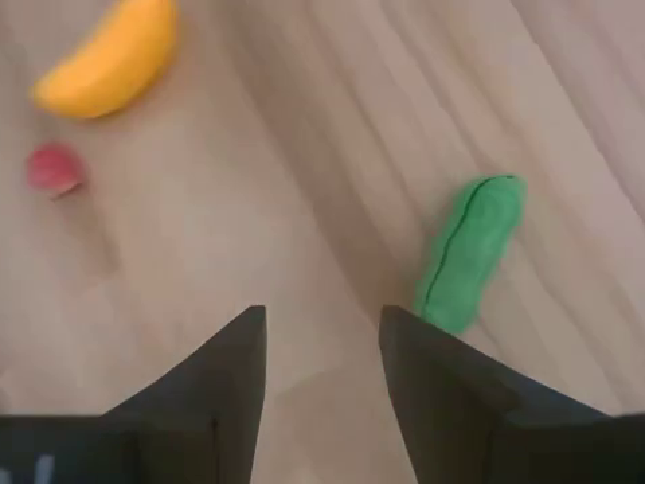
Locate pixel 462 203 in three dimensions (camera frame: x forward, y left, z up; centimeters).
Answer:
(21.4, -6.7, 1.8)

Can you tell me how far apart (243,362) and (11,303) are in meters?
0.247

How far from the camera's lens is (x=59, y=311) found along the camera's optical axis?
245 millimetres

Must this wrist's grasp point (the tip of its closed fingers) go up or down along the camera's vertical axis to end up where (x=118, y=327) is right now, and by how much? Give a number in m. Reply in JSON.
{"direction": "down", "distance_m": 0.030}

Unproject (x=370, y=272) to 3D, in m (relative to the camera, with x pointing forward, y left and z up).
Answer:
(0.237, -0.025, -0.016)

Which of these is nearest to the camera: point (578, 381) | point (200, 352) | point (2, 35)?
point (200, 352)

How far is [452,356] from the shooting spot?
7.8 cm

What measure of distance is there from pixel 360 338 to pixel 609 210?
0.142 m

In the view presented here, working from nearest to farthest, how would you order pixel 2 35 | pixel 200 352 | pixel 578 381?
pixel 200 352
pixel 578 381
pixel 2 35

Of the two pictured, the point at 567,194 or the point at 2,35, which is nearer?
the point at 567,194

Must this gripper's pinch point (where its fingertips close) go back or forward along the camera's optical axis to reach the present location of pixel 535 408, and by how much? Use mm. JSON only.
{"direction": "back", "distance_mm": 48}

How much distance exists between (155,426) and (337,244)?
7.99 inches

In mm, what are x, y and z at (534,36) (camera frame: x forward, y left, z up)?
(235, -110, 107)

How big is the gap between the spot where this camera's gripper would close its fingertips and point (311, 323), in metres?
0.131

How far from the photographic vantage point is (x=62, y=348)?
245 mm

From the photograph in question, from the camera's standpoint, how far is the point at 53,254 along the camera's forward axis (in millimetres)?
247

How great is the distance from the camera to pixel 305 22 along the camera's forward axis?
242 mm

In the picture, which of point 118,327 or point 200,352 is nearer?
point 200,352

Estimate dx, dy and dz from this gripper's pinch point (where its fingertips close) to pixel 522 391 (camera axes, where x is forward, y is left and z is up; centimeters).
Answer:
(-4.4, -2.7, -0.3)

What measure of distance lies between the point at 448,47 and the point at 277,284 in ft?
0.514

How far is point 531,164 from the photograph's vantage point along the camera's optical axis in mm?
234

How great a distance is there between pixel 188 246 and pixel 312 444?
12.8 centimetres

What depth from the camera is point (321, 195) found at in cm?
23.9

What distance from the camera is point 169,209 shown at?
0.798 ft

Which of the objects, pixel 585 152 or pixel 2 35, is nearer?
pixel 585 152

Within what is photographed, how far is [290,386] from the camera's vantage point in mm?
237

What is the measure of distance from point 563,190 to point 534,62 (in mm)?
68
